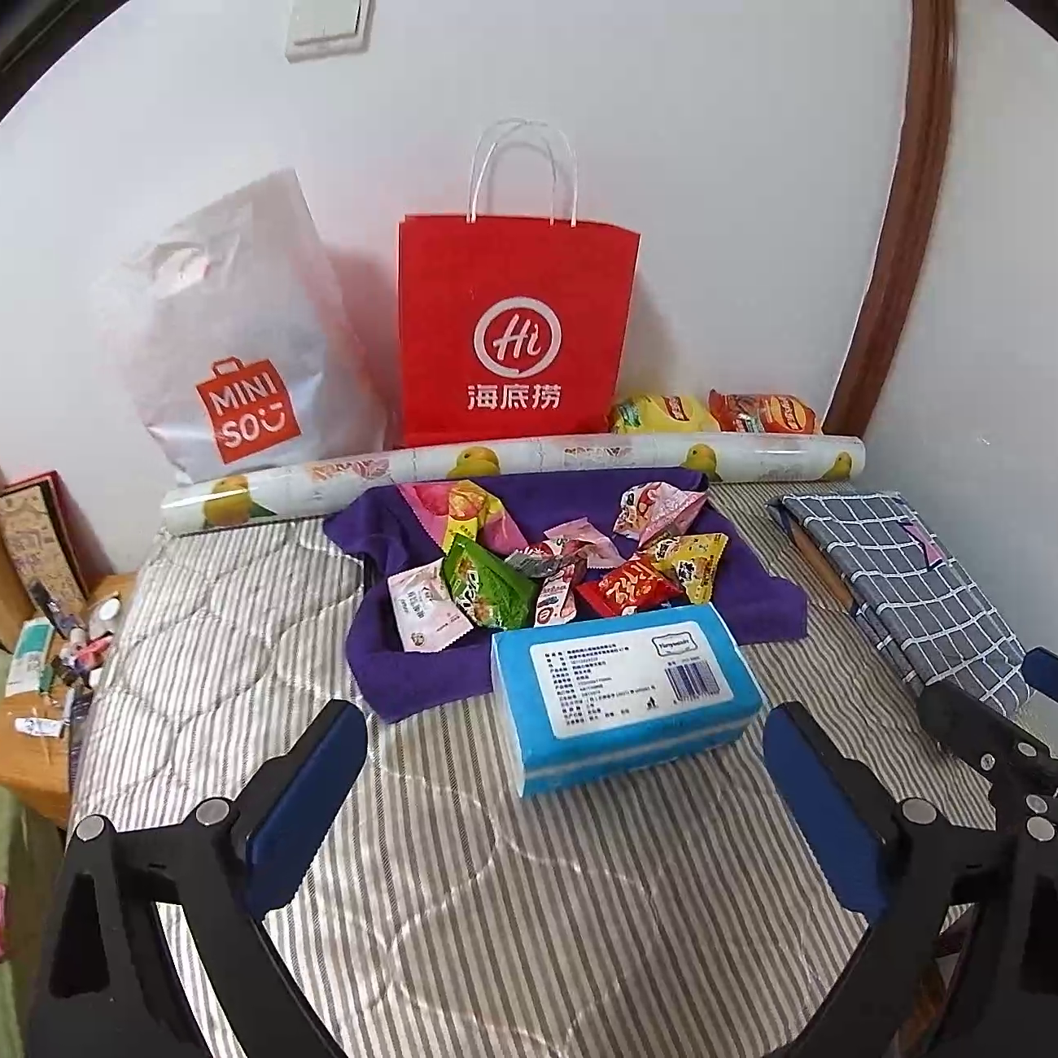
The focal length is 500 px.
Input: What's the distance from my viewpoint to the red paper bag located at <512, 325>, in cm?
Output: roughly 44.0 centimeters
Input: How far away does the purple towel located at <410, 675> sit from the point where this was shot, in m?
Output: roughly 0.309 meters
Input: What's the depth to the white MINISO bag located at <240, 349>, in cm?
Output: roughly 34.1 centimeters
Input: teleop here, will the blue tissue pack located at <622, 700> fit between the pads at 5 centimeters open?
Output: no
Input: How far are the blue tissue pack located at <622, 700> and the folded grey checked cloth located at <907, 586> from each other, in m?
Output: roughly 0.383 meters
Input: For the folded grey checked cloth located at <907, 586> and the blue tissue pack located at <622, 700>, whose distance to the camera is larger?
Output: the folded grey checked cloth
